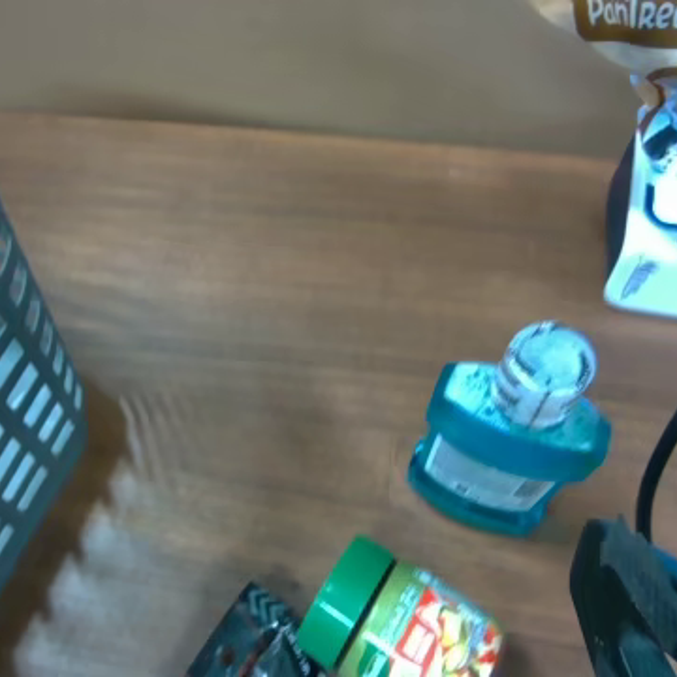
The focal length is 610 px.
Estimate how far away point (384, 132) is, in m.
0.553
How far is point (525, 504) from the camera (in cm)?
31.8
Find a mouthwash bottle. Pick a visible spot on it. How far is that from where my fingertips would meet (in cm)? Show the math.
Where the fingertips would meet: pixel (263, 555), depth: about 9.5 cm
Mouthwash bottle: pixel (518, 439), depth: about 25.5 cm
Forward = object depth - fingertip depth = 25.5 - 9.5 = 16.0 cm
Right of the fingertips: about 10.5 cm
Down from the fingertips: about 0.8 cm
Total distance = sqrt(forward^2 + right^2 + down^2) = sqrt(16.0^2 + 10.5^2 + 0.8^2) = 19.2 cm
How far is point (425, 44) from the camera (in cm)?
47.5
